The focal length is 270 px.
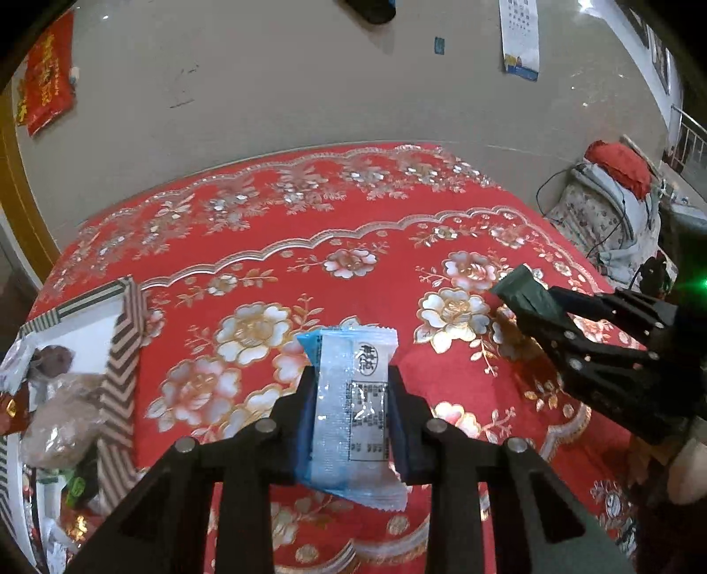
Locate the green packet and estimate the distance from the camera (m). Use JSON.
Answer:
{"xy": [522, 292], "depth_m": 0.176}

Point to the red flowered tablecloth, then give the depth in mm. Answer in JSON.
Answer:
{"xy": [265, 274], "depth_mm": 235}

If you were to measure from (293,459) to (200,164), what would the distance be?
58.2 cm

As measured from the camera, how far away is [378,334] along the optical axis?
12.1cm

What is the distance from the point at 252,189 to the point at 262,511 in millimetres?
401

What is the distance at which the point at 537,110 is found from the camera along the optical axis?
541mm

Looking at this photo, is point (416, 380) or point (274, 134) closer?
point (416, 380)

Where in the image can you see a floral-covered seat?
(592,221)

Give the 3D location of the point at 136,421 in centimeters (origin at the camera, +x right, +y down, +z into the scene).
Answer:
(-15.2, 8.4, 13.6)

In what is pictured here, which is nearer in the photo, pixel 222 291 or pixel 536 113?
pixel 222 291

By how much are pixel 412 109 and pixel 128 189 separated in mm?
665

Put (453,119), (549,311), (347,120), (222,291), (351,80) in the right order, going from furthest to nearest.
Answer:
(453,119) → (347,120) → (351,80) → (222,291) → (549,311)

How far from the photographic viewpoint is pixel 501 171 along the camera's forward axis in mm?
700

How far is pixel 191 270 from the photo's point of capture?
9.43 inches

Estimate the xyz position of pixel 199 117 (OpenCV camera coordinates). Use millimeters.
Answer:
(-292, -364, 374)

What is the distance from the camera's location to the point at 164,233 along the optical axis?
0.290 metres

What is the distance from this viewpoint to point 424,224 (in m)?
0.291

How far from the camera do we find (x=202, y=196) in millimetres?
358

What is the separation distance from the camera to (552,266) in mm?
250

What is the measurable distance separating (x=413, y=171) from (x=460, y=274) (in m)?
0.257
